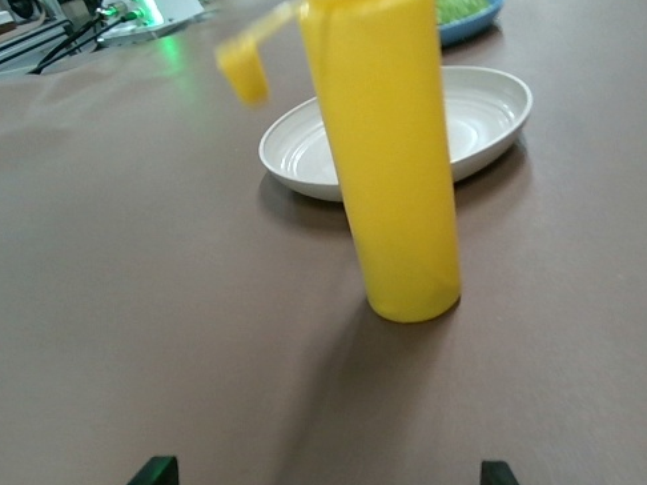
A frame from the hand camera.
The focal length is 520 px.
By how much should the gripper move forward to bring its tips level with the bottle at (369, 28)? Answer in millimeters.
About 12 mm.
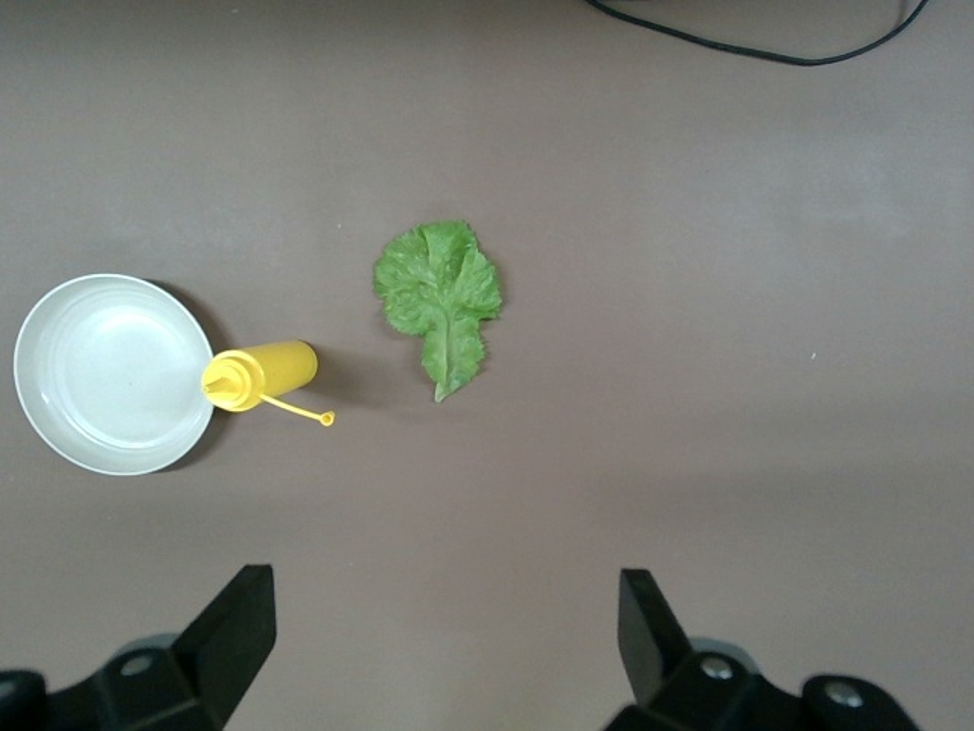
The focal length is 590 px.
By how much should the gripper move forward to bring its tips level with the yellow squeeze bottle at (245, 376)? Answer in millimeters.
About 282 mm.
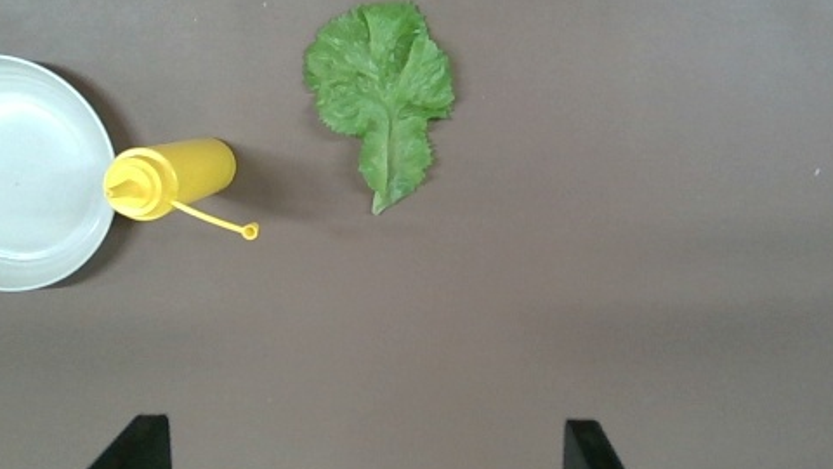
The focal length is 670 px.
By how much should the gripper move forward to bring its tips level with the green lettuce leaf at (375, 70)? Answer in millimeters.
About 398 mm.
